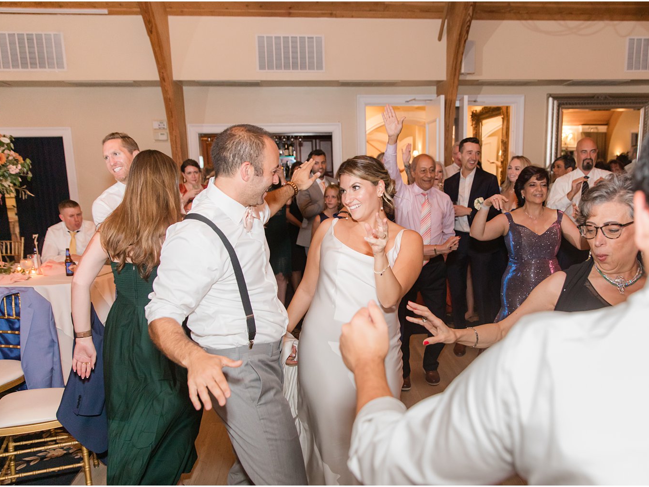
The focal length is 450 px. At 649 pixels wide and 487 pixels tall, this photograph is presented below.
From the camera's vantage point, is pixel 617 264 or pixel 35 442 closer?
pixel 617 264

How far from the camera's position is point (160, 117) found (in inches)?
255

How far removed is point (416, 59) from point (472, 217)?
2.95 metres

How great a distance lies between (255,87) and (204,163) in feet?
4.99

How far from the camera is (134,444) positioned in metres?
1.81

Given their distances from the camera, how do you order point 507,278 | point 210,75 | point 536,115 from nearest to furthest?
point 507,278, point 210,75, point 536,115

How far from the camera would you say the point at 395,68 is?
20.5ft

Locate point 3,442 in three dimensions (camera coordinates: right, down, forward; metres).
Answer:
(-1.91, 1.18, 2.65)

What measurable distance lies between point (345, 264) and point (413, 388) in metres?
1.70

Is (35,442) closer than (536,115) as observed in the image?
Yes

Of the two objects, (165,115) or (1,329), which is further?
(165,115)

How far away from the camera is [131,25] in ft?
19.1

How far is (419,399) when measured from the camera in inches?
119

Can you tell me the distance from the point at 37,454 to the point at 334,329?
205 cm

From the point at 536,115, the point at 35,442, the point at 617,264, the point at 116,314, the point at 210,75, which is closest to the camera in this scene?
the point at 617,264

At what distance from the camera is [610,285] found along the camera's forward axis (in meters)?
1.66

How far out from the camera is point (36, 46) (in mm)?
5845

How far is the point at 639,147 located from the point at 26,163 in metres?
8.31

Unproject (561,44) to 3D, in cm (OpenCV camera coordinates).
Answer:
(339, -284, 645)

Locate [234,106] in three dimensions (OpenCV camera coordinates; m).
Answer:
(-1.32, -2.00, 6.56)

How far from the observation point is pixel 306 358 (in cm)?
191

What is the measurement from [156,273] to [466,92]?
6.29 metres

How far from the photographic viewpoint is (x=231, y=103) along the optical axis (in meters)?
6.54
